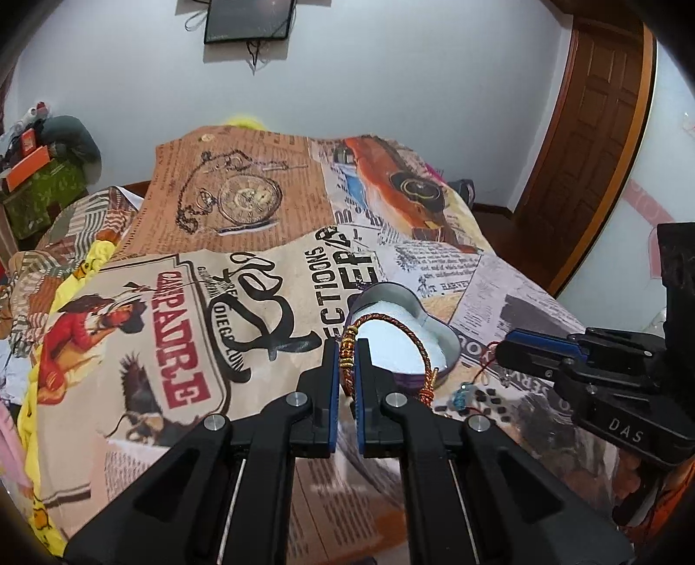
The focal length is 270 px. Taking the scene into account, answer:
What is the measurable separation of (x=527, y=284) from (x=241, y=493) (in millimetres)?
406

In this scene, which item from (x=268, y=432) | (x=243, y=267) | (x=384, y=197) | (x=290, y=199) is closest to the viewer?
(x=268, y=432)

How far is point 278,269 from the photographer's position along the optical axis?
30.3cm

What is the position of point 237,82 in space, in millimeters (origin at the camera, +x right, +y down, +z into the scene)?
(-536, -958, 944)

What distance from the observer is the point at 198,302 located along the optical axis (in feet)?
0.749

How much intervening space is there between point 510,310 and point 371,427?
0.290 metres

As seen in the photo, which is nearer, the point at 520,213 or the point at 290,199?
the point at 290,199

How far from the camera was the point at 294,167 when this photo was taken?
0.549 metres

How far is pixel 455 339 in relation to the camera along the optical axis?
8.20 inches

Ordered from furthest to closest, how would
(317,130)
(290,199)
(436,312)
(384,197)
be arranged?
(317,130) → (384,197) → (290,199) → (436,312)

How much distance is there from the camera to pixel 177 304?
8.74 inches

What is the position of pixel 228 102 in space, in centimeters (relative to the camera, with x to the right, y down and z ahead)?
(-59.2, -87.9, 100.4)

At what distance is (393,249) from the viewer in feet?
1.062

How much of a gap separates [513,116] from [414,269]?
6.251ft

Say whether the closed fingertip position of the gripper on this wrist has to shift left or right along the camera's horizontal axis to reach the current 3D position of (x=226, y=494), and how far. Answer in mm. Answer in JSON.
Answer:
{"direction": "left", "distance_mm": 33}

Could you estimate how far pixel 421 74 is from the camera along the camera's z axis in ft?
3.637

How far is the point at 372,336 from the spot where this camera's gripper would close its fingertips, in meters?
0.080

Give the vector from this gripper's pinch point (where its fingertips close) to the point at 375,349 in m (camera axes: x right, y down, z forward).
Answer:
(0.021, 0.017, 0.067)

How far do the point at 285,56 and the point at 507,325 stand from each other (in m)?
1.387

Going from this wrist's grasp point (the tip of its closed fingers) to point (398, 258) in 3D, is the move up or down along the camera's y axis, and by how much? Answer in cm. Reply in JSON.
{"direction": "up", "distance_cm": 6.0}

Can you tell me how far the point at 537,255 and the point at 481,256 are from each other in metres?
1.771

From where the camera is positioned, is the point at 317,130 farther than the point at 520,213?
No

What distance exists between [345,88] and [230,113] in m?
0.599

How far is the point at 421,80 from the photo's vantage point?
3.721 feet

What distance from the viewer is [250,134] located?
607mm

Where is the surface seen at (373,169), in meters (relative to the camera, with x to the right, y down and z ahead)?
(0.069, -0.299, 0.677)

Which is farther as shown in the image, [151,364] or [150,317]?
[150,317]
